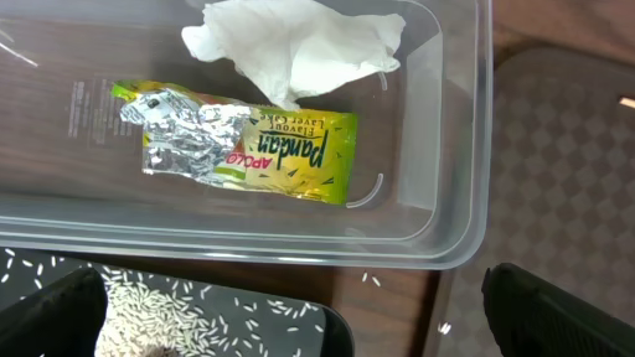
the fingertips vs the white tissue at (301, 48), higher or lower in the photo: Lower.
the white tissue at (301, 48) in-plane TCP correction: Right: 0.3 cm, then up: 2.5 cm.
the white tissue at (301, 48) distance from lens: 20.7 cm.
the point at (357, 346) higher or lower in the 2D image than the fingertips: Lower.
